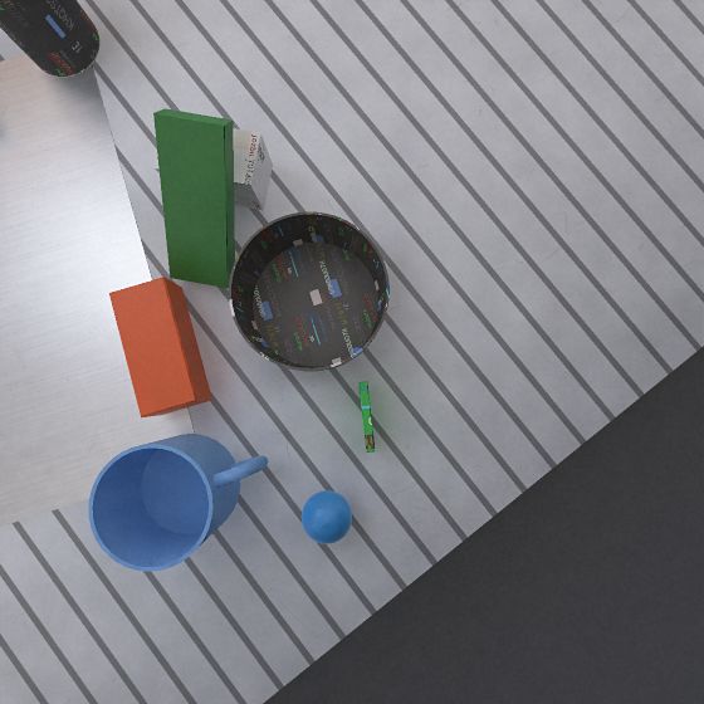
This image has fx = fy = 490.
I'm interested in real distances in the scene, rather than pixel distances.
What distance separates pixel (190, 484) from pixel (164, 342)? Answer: 0.129 m
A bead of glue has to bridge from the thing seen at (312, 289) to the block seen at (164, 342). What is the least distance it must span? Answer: 0.050 m
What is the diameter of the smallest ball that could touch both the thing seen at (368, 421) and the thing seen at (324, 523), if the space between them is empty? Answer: 0.044 m
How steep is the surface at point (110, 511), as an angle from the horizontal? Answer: 90 deg
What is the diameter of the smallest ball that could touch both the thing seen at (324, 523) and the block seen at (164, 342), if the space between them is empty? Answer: 0.121 m
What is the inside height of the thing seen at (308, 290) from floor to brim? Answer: 0.061 m
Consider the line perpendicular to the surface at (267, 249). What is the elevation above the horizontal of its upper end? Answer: 5 deg
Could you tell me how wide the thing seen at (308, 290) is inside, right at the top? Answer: 0.122 m
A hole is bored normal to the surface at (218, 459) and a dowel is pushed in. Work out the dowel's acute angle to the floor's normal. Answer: 90 deg
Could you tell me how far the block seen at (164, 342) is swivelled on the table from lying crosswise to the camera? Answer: 74 deg
